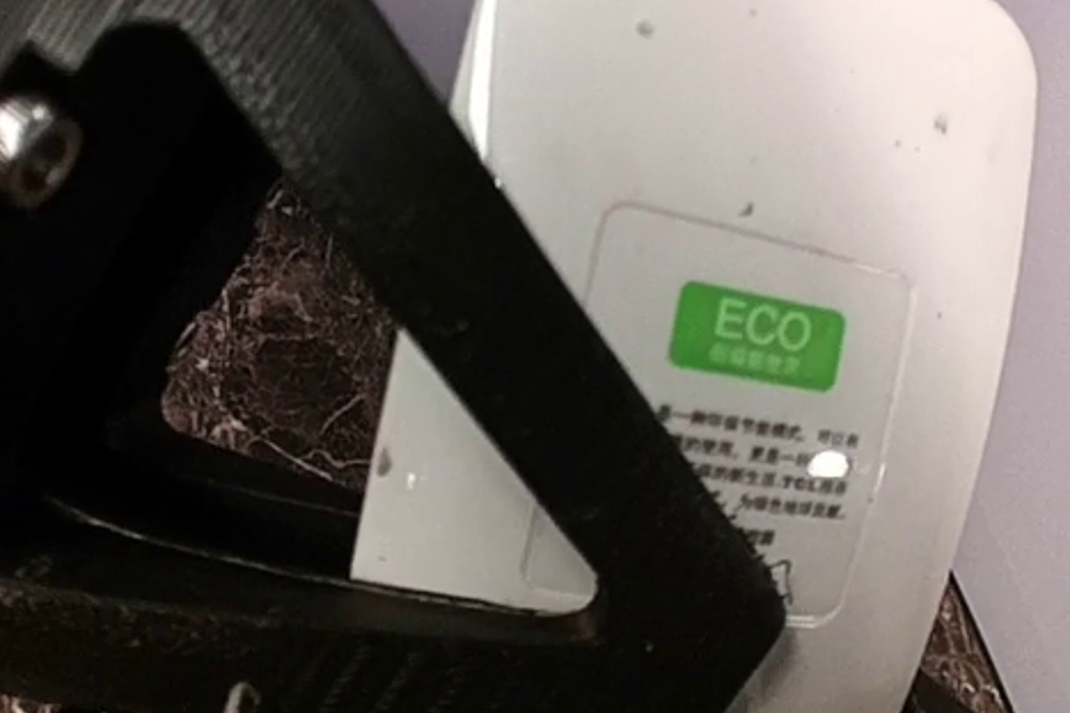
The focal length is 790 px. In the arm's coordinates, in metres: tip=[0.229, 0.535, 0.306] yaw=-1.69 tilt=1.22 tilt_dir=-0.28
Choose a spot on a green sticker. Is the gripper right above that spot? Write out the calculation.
Green sticker: at (741, 333)
Spot straight below the gripper: (510, 675)
Error right in the image ≈ -0.007 m (measured in the arm's xy plane; from this camera angle, the point appears right of the landing spot)
Error up in the image ≈ 0.010 m
Image right, in the arm's axes = (cos(yaw), sin(yaw)) = (cos(-1.69), sin(-1.69)) = (-0.119, -0.993)
Image up, in the arm's axes = (-sin(yaw), cos(yaw)) = (0.993, -0.119)
Move = error right * image right + error up * image up = -0.007 * (-0.119, -0.993) + 0.010 * (0.993, -0.119) = (0.011, 0.006) m
Target = tip + move = (0.229, 0.535) + (0.011, 0.006) = (0.240, 0.541) m
Distance to move = sqrt(0.011^2 + 0.006^2) = 0.013 m
Lined up (within 0.02 m)? 0.013 < 0.02, so yes
